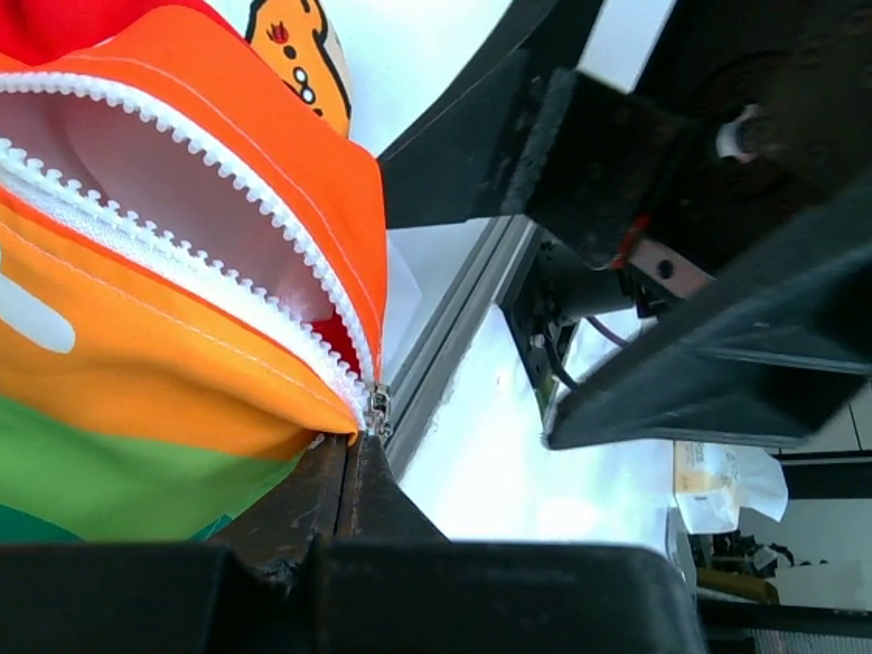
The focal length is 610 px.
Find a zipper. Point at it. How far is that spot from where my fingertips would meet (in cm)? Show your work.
Where the fingertips would meet: at (349, 446), depth ≈ 14.9 cm
Zipper: at (151, 247), depth ≈ 11.1 cm
Forward = object depth - fingertip depth = 11.1 - 14.9 = -3.8 cm
Right of the fingertips ≈ -3.4 cm
Down from the fingertips ≈ -4.0 cm
Distance = √(forward² + right² + down²) = √((-3.8)² + (-3.4)² + (-4.0)²) = 6.5 cm
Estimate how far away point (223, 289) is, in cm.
11.7
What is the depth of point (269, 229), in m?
0.130
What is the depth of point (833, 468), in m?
3.023
